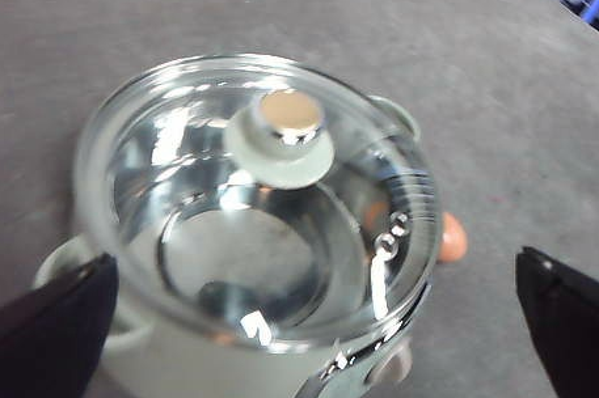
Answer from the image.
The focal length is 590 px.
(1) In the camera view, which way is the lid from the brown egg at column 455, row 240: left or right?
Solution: left
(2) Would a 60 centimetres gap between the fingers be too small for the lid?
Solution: no
